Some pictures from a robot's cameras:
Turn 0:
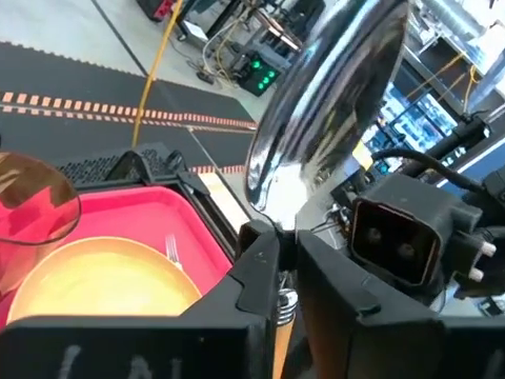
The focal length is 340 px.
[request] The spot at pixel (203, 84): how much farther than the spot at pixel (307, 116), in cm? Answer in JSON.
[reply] {"result_cm": 353}
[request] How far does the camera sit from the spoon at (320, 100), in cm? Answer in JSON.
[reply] {"result_cm": 10}
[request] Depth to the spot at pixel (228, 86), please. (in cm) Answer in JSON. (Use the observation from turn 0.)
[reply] {"result_cm": 420}
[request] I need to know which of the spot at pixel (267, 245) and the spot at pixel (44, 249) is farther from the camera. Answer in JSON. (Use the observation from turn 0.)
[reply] {"result": "spot at pixel (44, 249)"}
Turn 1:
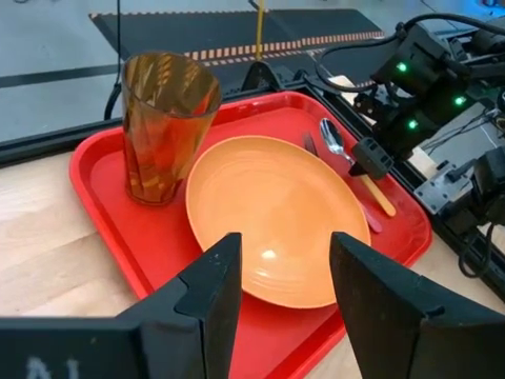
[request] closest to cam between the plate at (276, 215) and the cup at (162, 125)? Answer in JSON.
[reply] {"result": "cup"}
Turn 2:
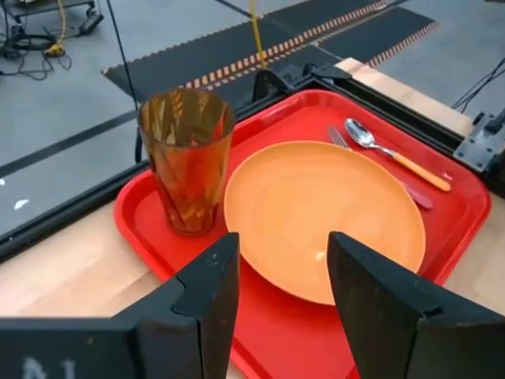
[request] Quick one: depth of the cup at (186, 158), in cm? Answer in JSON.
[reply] {"result_cm": 31}
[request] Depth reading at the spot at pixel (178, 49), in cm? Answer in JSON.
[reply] {"result_cm": 231}
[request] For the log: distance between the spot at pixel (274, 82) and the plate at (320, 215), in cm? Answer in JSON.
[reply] {"result_cm": 29}
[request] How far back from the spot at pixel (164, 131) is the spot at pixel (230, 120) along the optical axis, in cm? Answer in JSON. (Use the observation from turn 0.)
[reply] {"result_cm": 102}
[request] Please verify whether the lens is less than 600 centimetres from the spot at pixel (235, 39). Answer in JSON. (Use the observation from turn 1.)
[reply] {"result": true}
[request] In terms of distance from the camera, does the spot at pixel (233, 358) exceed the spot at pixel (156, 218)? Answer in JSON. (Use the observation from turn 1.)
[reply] {"result": false}
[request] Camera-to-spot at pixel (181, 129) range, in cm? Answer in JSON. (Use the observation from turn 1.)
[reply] {"result_cm": 30}
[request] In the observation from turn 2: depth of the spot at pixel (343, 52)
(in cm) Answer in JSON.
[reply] {"result_cm": 249}
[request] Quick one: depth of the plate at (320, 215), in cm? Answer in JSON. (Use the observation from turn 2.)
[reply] {"result_cm": 45}
